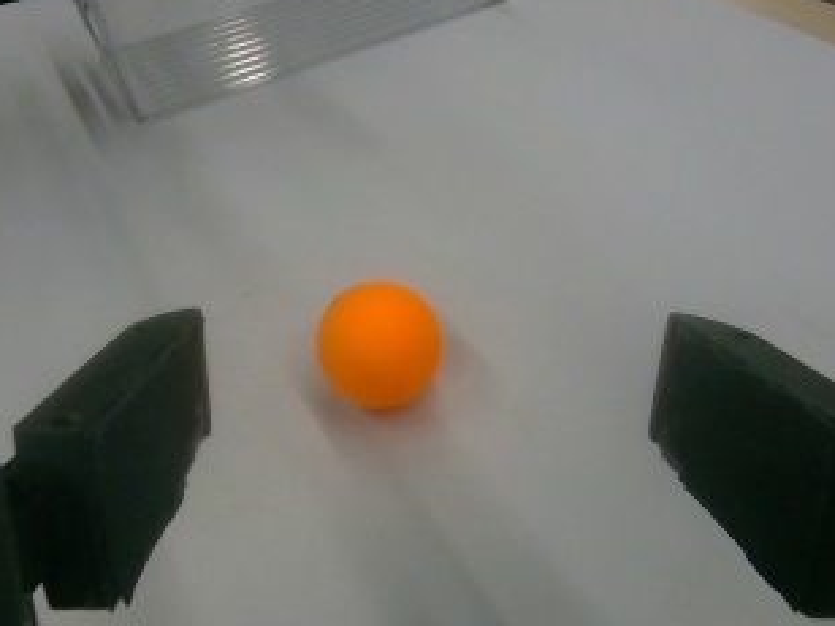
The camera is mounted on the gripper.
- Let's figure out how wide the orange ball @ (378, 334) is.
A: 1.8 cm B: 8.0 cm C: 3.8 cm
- C: 3.8 cm
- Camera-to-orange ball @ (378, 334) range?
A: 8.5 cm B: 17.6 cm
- B: 17.6 cm
